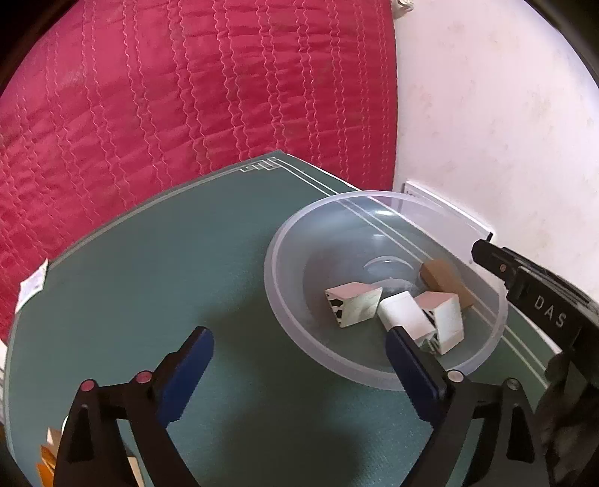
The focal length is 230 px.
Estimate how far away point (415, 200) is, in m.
0.25
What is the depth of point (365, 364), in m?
0.15
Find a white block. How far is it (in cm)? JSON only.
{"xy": [403, 313], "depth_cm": 15.7}
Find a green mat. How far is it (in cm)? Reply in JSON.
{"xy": [157, 285], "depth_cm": 22.7}
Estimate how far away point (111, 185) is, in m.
0.35
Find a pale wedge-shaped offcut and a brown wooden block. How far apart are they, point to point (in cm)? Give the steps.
Pale wedge-shaped offcut: at (354, 304), depth ~ 16.1 cm
Brown wooden block: at (444, 279), depth ~ 18.0 cm
Gap in the image plane ~ 9.3 cm
Depth gap = 18.0 - 16.1 = 1.9 cm
Straight-line distance = sqrt(gap in the image plane**2 + depth gap**2) = sqrt(9.3**2 + 1.9**2) = 9.5 cm
